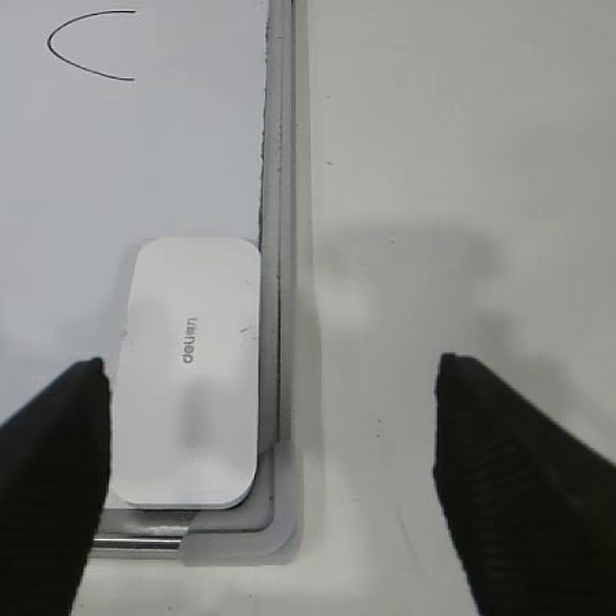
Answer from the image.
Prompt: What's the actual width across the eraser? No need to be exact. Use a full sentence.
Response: The true width of the eraser is 0.06 metres.

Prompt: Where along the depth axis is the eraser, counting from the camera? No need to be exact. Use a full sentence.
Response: From the viewpoint of this photo, the eraser is 0.29 metres away.

